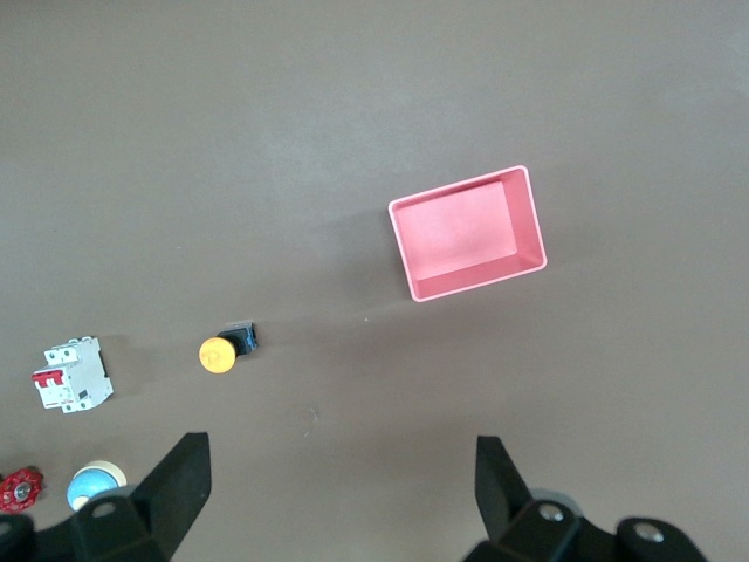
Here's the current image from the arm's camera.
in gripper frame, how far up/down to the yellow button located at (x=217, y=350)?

4.6 cm down

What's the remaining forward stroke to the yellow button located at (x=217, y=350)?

30.4 cm

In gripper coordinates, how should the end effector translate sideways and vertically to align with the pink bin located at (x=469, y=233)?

12.2 cm right / 7.4 cm up

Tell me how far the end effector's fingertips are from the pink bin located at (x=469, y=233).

40.3 cm

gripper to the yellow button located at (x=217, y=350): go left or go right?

Left

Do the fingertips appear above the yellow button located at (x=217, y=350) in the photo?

No

